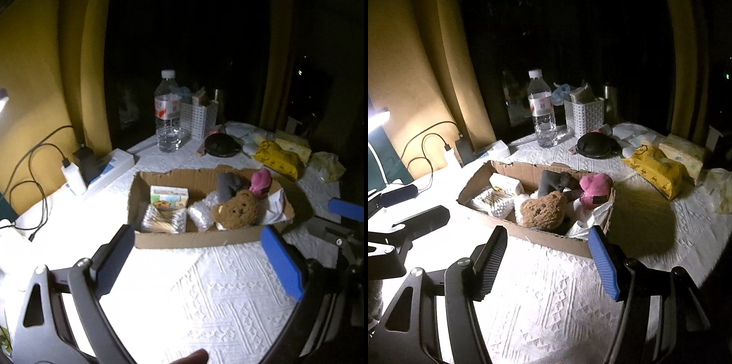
the open cardboard box at (198, 240) distance from viewpoint: 242 mm.
deeper object, the brown teddy bear at (236, 210) vs the small carton at (169, 197): The small carton.
the pink plush at (260, 180) range from camera: 290 mm.
depth at the black round case at (222, 144): 442 mm.
the power strip at (105, 171) depth estimate: 372 mm.
the cotton swab pack at (164, 221) camera distance: 266 mm.
